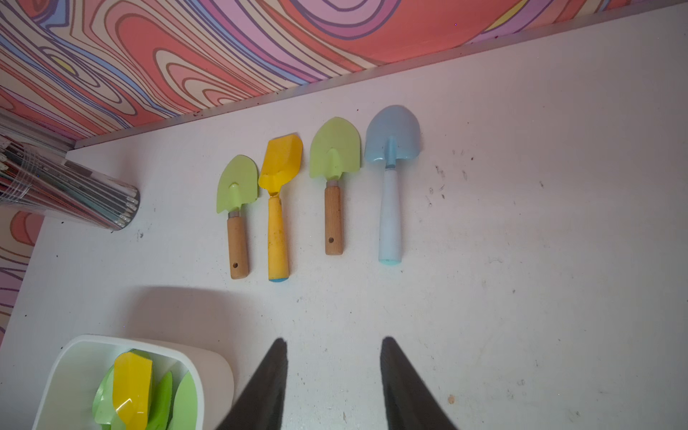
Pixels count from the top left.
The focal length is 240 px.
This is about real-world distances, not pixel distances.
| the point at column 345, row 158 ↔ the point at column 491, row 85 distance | 0.202 m. |
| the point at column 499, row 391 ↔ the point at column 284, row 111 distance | 0.428 m. |
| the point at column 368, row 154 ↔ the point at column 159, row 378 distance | 0.399 m. |
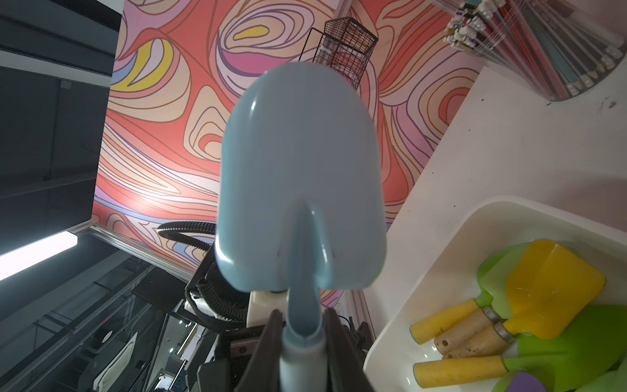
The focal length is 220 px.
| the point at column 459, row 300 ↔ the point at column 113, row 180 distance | 0.982 m. |
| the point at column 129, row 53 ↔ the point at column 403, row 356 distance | 0.959 m. |
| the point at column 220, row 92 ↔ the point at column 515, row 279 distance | 0.727 m. |
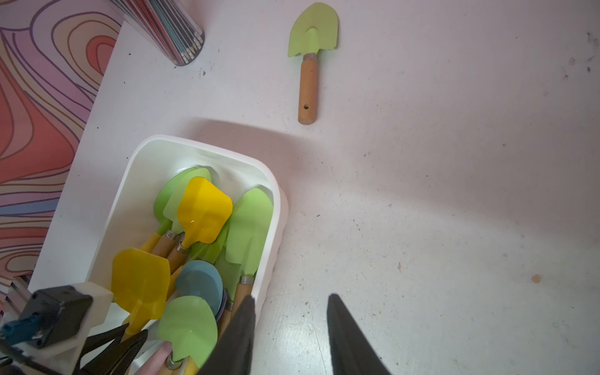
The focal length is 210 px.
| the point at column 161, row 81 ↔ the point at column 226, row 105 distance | 0.181 m. |
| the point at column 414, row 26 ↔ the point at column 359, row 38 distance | 0.066 m. |
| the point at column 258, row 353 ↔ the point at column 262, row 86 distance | 0.350 m. |
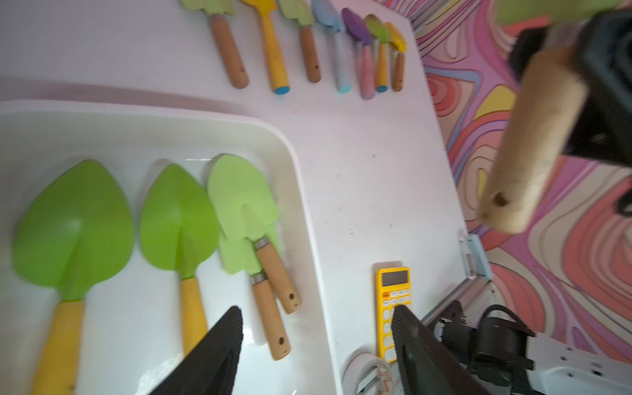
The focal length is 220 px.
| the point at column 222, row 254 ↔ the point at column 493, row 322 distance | 0.437 m. |
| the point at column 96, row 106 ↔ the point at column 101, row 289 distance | 0.145 m. |
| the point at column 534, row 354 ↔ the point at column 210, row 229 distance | 0.480 m. |
